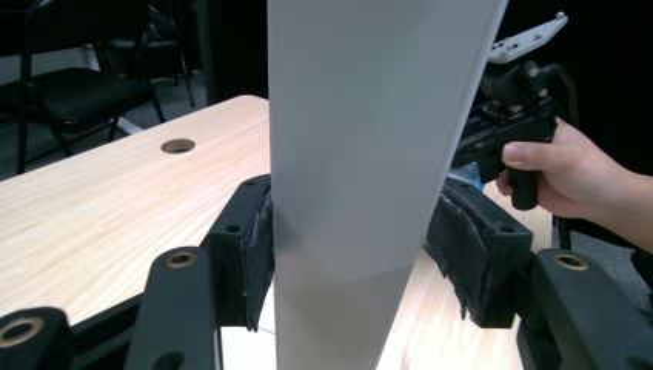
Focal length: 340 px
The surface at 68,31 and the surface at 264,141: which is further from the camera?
The surface at 68,31.
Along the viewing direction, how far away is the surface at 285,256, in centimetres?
9.6 centimeters.
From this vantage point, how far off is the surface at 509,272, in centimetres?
7.5 centimeters.
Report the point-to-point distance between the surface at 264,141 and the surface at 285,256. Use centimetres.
47.0 centimeters.
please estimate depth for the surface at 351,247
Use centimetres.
9.1 centimeters.
